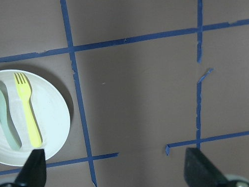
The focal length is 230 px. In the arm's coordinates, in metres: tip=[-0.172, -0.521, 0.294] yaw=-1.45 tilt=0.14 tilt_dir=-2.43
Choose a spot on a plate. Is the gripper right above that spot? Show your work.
Plate: pixel (54, 121)
Spot straight below the gripper: (95, 69)
Error right in the picture ≈ -0.084 m
Error up in the picture ≈ -0.102 m
Picture right, in the arm's axes = (cos(yaw), sin(yaw)) = (cos(-1.45), sin(-1.45)) = (0.121, -0.993)
Picture up, in the arm's axes = (-sin(yaw), cos(yaw)) = (0.993, 0.121)
Move = error right × picture right + error up × picture up = -0.084 × (0.121, -0.993) + (-0.102) × (0.993, 0.121) = (-0.111, 0.071) m
New position = tip + move = (-0.172, -0.521) + (-0.111, 0.071) = (-0.283, -0.450) m
Distance to move = √((-0.111)² + 0.071²) = 0.132 m
Lined up (within 0.02 m)? 0.132 ≥ 0.02, so no
